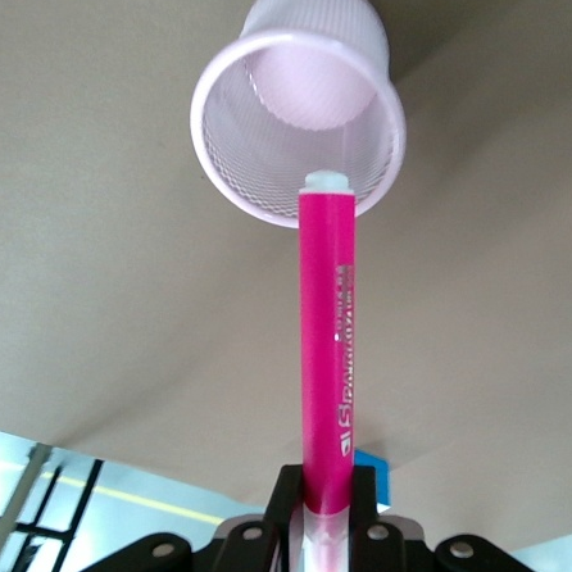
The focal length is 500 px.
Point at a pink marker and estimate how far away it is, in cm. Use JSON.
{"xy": [326, 198], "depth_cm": 12.3}
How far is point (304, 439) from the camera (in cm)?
14.3
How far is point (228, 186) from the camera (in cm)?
22.5
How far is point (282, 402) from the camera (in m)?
0.527
